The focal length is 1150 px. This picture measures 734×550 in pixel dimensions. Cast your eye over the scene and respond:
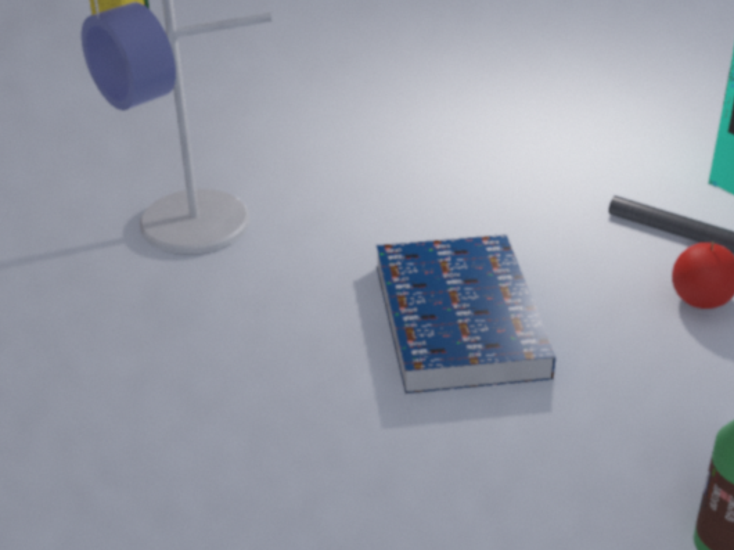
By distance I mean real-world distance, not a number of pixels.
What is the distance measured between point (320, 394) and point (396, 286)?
165 mm

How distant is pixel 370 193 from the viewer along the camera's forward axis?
1.471 m

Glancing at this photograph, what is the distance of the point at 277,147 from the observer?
1570 mm

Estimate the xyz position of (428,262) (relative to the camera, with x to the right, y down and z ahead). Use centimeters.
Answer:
(6.9, -1.4, 129.2)

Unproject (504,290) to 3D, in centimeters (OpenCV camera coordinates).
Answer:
(14.9, 1.7, 124.8)

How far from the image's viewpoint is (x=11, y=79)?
1.749 metres

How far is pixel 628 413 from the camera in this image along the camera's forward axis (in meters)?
1.130

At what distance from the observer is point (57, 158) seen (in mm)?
1554

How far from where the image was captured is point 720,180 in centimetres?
145.9

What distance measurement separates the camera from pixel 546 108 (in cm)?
165.0

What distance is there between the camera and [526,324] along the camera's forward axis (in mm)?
1198

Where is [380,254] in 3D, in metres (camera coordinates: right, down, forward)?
(0.015, -0.023, 1.307)

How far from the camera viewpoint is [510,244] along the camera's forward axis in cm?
131.9
